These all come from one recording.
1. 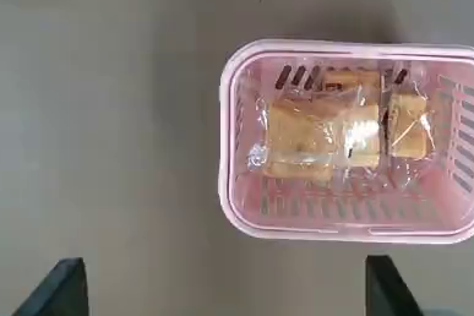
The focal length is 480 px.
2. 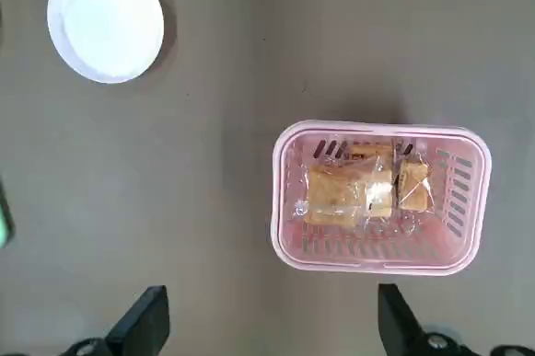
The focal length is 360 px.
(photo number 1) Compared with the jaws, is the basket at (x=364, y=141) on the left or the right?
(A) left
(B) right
B
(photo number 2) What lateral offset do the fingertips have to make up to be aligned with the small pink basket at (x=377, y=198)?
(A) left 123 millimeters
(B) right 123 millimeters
B
